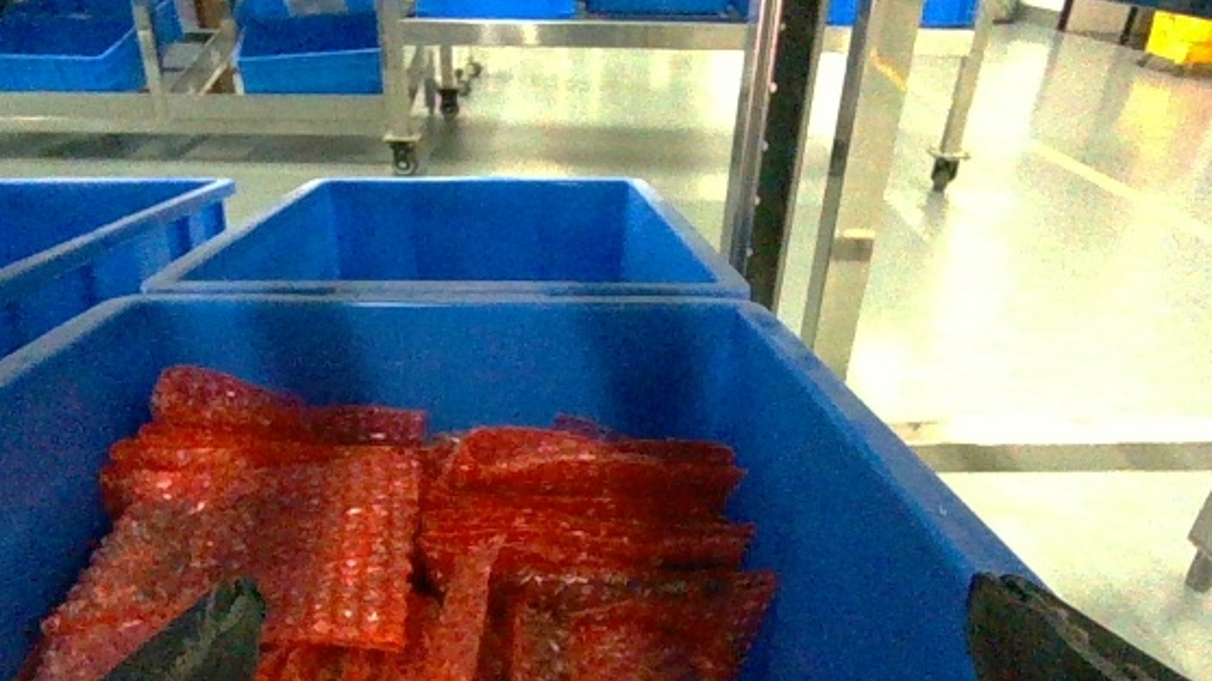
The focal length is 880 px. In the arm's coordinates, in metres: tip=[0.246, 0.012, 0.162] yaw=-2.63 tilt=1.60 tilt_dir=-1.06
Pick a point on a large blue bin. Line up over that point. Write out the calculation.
Large blue bin: pixel (875, 555)
Going straight down, the gripper lands: below the picture
Error right in the picture ~ 0.099 m
Error up in the picture ~ 0.145 m
Picture right, in the arm's axes = (cos(yaw), sin(yaw)) = (cos(-2.63), sin(-2.63)) = (-0.872, -0.490)
Picture up, in the arm's axes = (-sin(yaw), cos(yaw)) = (0.490, -0.872)
Move = error right * picture right + error up * picture up = 0.099 * (-0.872, -0.490) + 0.145 * (0.490, -0.872) = (-0.015, -0.175) m
Target = tip + move = (0.246, 0.012) + (-0.015, -0.175) = (0.231, -0.163) m
Distance to move = sqrt((-0.015)**2 + (-0.175)**2) = 0.176 m
Lined up already (within 0.02 m)? 0.176 >= 0.02, so no
